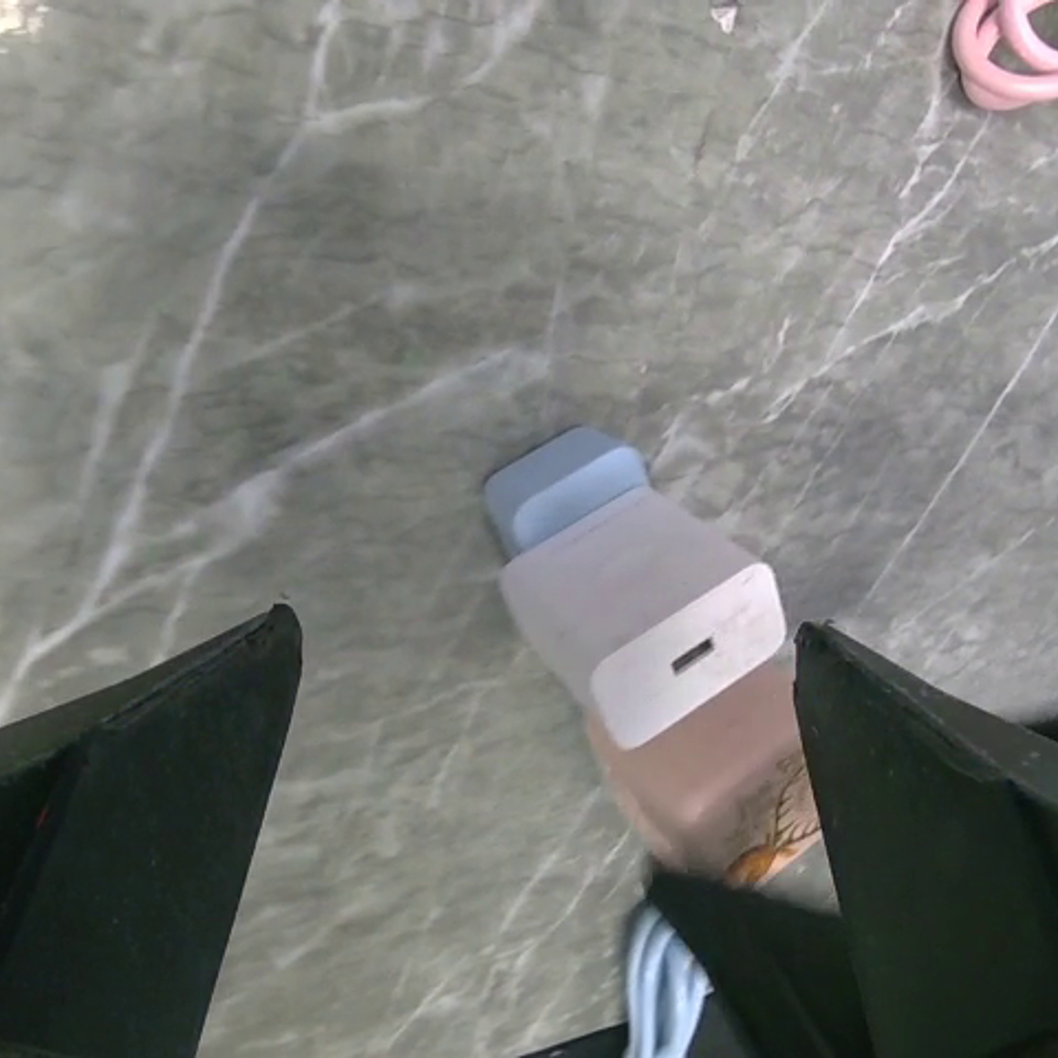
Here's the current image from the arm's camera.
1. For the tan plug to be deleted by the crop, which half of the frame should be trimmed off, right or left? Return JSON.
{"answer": "right"}
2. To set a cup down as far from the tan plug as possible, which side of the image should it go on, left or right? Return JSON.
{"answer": "left"}
